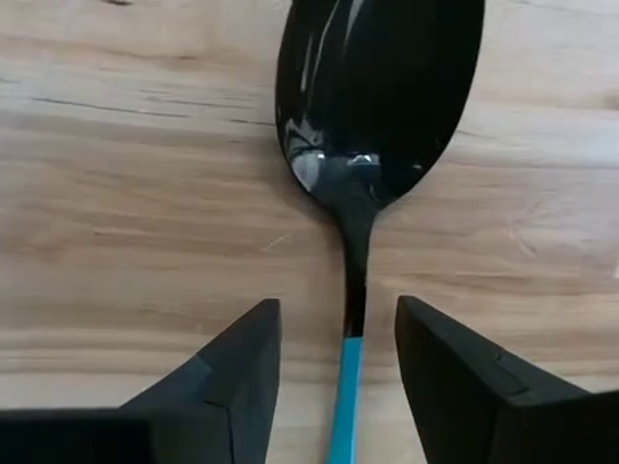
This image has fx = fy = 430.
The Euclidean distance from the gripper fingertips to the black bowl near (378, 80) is 5.6 cm.
